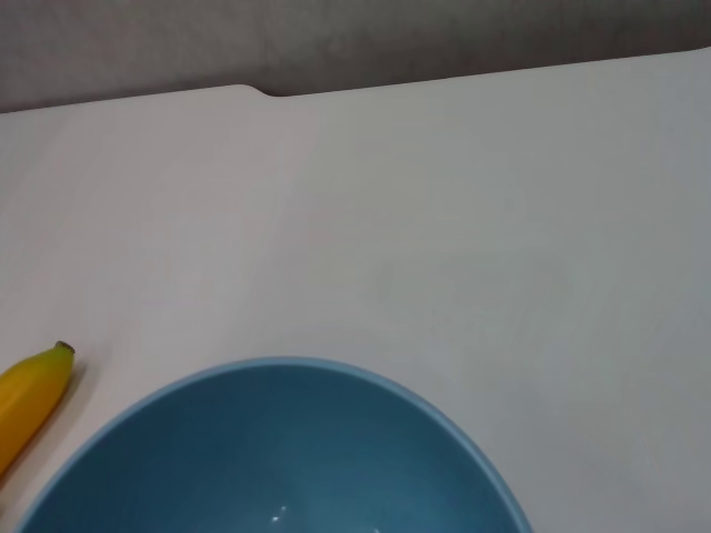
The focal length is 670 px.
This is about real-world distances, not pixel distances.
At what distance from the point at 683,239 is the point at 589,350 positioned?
84 millimetres

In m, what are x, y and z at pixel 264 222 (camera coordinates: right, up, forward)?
(-0.068, 0.032, 0.466)

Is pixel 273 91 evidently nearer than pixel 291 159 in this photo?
No

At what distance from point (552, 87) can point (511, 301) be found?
183mm

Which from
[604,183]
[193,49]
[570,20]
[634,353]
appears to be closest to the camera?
[634,353]

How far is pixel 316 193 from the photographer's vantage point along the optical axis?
46.9 cm

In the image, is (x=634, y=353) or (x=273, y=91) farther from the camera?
(x=273, y=91)

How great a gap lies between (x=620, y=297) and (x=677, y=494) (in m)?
0.10

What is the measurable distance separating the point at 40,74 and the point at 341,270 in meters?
0.46

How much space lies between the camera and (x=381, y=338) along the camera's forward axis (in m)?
0.37

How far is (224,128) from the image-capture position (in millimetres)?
563

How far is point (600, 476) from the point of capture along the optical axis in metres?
0.29

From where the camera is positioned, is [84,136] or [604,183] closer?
[604,183]

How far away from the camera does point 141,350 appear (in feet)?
1.38

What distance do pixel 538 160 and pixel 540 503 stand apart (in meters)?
0.22

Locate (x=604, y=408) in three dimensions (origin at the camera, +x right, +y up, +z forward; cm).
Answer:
(11.1, -6.4, 31.2)

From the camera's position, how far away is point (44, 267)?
50.9 centimetres

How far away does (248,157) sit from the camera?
52.5cm

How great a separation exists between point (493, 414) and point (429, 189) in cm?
16.7

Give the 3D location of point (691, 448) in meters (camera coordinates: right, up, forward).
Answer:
(0.141, -0.077, 0.291)

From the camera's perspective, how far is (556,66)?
1.576 feet

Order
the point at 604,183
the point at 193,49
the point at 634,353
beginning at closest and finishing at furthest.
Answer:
the point at 634,353
the point at 604,183
the point at 193,49

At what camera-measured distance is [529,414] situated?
0.32m
